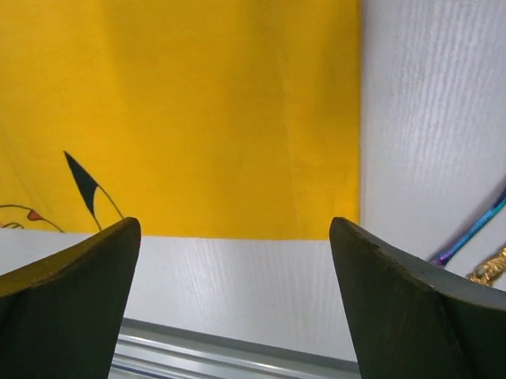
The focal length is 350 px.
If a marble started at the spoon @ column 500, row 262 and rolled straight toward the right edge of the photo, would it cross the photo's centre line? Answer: no
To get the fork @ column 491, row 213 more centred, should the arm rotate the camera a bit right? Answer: yes
